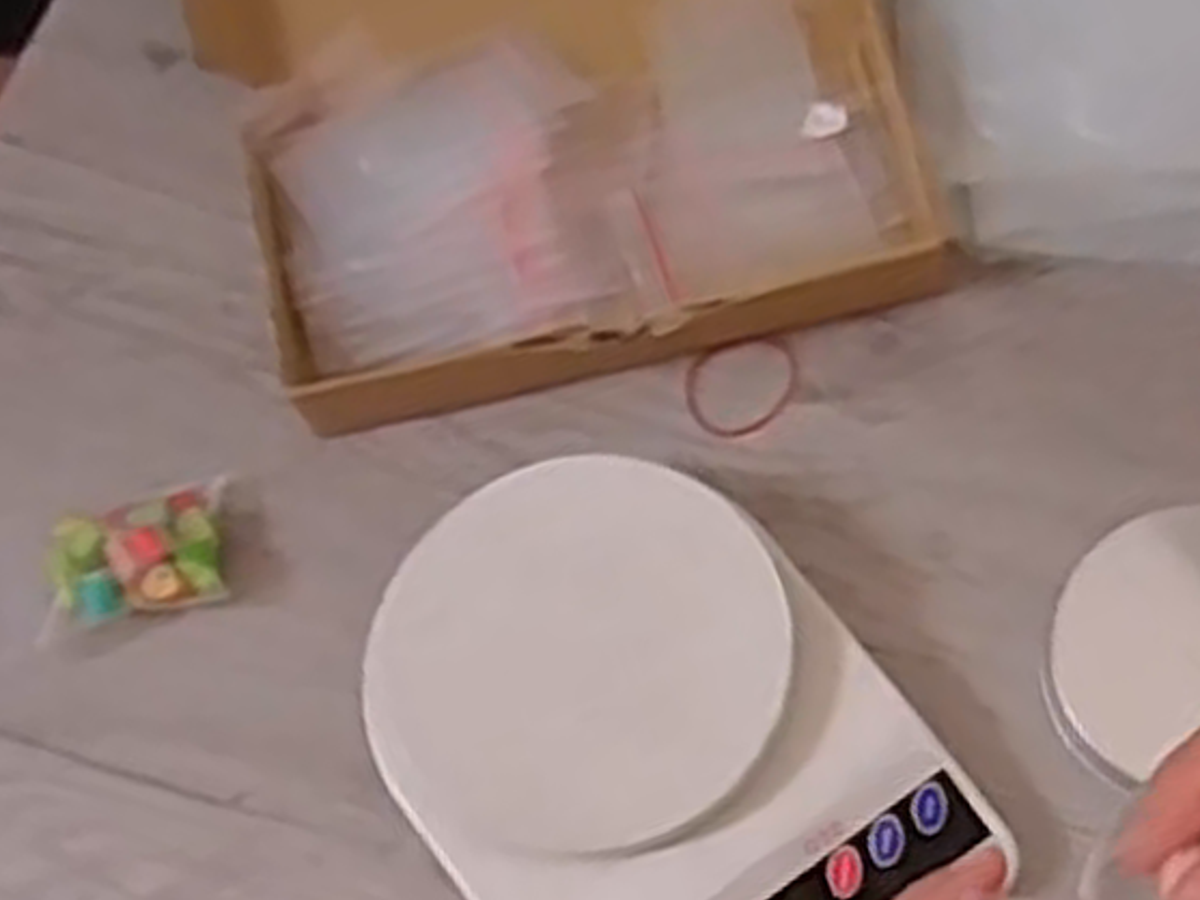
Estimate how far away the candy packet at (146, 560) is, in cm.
51.1
